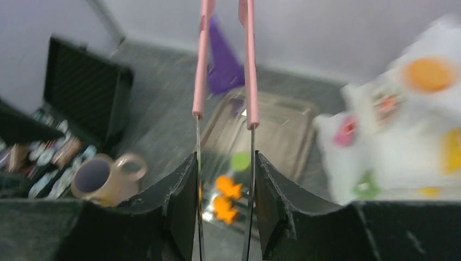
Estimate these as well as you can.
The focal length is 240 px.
Q1. Which side of the round orange pastry seen at <429, 73> is its near side to the gripper, right or left, as the camera sees it?
A1. Left

Q2. If someone wrongly assumed the pink pastry seen at <343, 138> and the round orange pastry seen at <429, 73> were equally far from the camera, would they underestimate or overestimate how big the round orange pastry seen at <429, 73> is compared with the pink pastry seen at <343, 138>?
A2. Overestimate

Q3. Adding atmospheric haze in post, where far objects fade toward gray, which of the pink pastry seen at <343, 138> or the round orange pastry seen at <429, 73> would keep more of its original color?
A3. The round orange pastry

